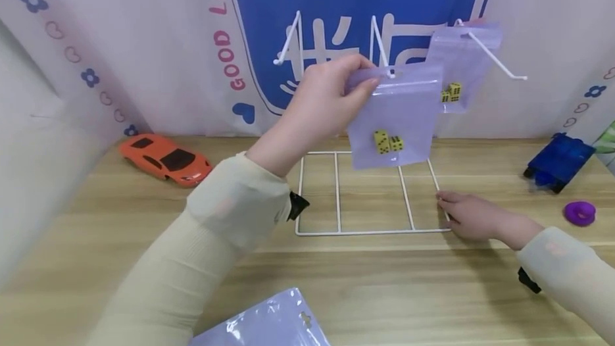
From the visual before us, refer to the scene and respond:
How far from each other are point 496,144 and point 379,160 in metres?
0.425

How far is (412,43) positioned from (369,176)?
0.267m

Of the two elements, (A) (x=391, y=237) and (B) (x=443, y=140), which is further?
(B) (x=443, y=140)

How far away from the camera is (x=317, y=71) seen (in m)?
0.279

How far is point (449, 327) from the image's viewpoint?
0.388m

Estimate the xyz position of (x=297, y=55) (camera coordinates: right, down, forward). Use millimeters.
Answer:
(-15, -206, 509)

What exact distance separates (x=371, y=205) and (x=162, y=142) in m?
0.400

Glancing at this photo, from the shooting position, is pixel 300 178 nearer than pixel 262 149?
No

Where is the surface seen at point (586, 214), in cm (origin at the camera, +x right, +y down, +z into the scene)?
(45.7, 7.6, 45.5)

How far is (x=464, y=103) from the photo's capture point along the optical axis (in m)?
0.481

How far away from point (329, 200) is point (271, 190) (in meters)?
0.295

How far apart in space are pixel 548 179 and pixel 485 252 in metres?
0.210

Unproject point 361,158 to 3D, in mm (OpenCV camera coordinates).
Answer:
(65, -19, 376)

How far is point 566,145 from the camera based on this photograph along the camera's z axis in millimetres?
572

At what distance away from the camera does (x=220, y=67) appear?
57.1 centimetres

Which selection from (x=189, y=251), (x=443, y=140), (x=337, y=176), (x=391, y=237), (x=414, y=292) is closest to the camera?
(x=189, y=251)

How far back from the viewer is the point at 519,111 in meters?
0.596

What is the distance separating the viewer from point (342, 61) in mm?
276

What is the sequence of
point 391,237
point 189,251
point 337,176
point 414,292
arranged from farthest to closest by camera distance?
point 337,176, point 391,237, point 414,292, point 189,251

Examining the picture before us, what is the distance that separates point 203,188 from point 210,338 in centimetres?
24.3

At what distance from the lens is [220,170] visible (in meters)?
0.273

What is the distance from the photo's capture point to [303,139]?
274 millimetres

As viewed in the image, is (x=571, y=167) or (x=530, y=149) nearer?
(x=571, y=167)
